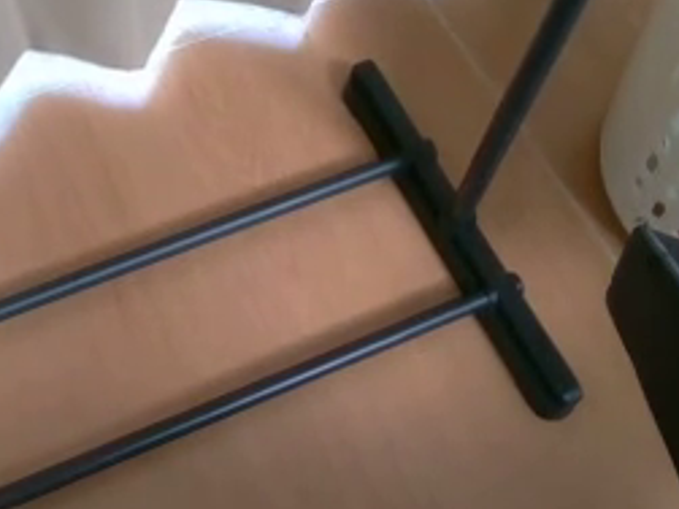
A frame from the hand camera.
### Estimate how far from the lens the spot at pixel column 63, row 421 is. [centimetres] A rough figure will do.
75cm

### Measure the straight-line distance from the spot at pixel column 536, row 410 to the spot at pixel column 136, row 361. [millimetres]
360mm

